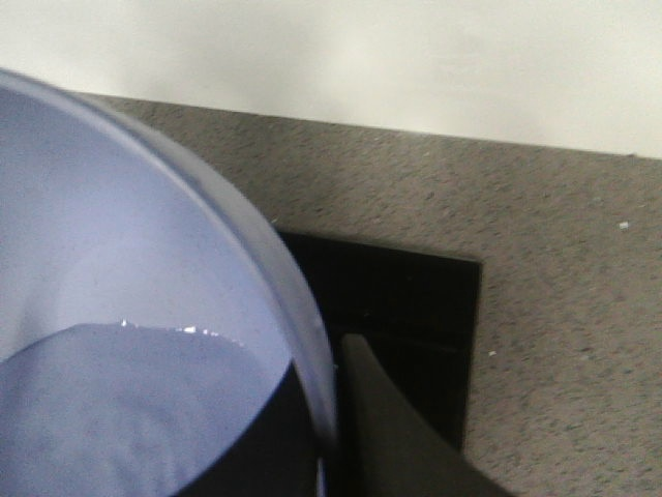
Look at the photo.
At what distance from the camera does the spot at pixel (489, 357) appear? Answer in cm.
Depth: 33.8 cm.
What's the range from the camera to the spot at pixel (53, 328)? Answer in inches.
Approximately 6.4 in.
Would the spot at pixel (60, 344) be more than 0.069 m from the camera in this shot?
Yes
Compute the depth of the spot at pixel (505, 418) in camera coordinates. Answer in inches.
Approximately 12.6 in.
